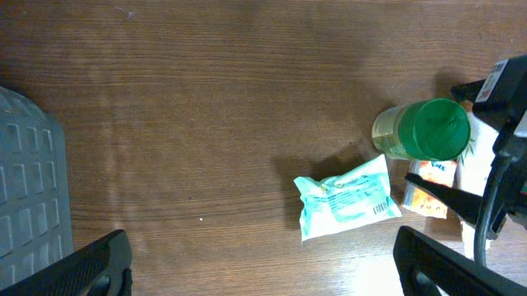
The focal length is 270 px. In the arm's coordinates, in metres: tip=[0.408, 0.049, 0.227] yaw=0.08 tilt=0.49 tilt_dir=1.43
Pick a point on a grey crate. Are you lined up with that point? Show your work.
Grey crate: pixel (35, 219)
Where the gripper would land: (241, 179)
Gap right in the image ≈ -0.183 m
Gap up in the image ≈ -0.026 m
Image right, in the arm's axes = (cos(yaw), sin(yaw)) = (cos(0.08), sin(0.08)) = (0.997, 0.080)
Image up, in the arm's axes = (-sin(yaw), cos(yaw)) = (-0.080, 0.997)
Move = gap right * image right + gap up * image up = -0.183 * (0.997, 0.080) + (-0.026) * (-0.080, 0.997) = (-0.180, -0.041) m
New position = tip + move = (0.408, 0.049) + (-0.180, -0.041) = (0.228, 0.008) m
Distance to move = sqrt((-0.180)^2 + (-0.041)^2) = 0.185 m
Lined up (within 0.02 m)? 0.185 >= 0.02, so no
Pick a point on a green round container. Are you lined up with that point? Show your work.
Green round container: pixel (422, 130)
Where the gripper would land: (241, 179)
Gap right in the image ≈ 0.179 m
Gap up in the image ≈ 0.058 m
Image right, in the arm's axes = (cos(yaw), sin(yaw)) = (cos(0.08), sin(0.08)) = (0.997, 0.080)
Image up, in the arm's axes = (-sin(yaw), cos(yaw)) = (-0.080, 0.997)
Move = gap right * image right + gap up * image up = 0.179 * (0.997, 0.080) + 0.058 * (-0.080, 0.997) = (0.174, 0.072) m
New position = tip + move = (0.408, 0.049) + (0.174, 0.072) = (0.582, 0.121) m
Distance to move = sqrt(0.174^2 + 0.072^2) = 0.188 m
Lined up (within 0.02 m)? 0.188 >= 0.02, so no
